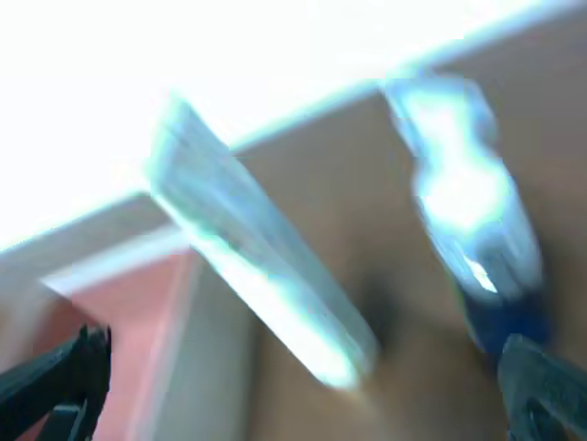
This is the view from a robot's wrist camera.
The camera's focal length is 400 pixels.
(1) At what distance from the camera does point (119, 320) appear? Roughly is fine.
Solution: Roughly 43 cm.
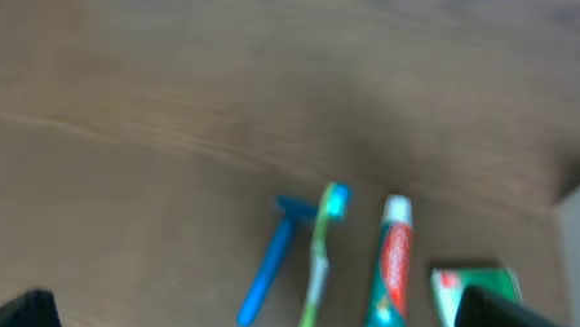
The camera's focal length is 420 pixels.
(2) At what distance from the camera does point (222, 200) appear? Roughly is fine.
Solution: Roughly 39 cm.
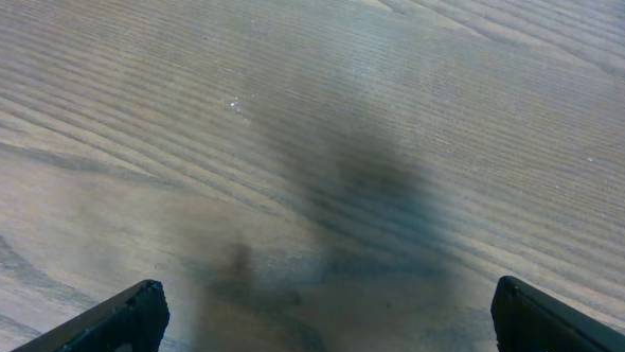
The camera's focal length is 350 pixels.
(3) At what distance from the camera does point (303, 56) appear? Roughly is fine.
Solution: Roughly 23 cm.
